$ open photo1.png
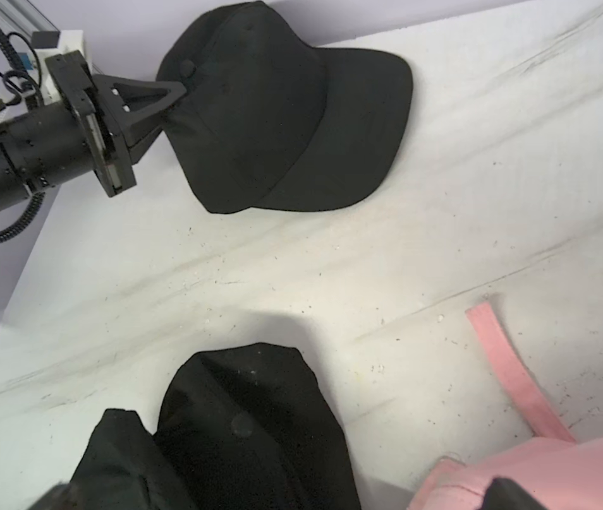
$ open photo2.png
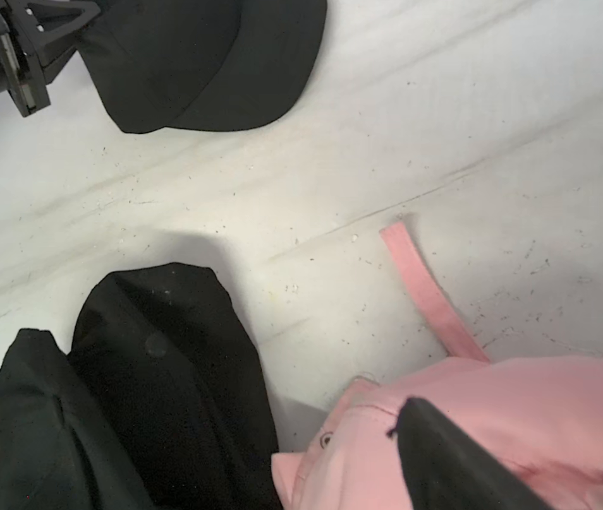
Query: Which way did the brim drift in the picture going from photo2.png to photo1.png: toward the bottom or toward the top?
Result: toward the bottom
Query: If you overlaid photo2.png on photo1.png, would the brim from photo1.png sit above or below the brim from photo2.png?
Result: below
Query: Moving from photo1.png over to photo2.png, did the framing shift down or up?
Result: down
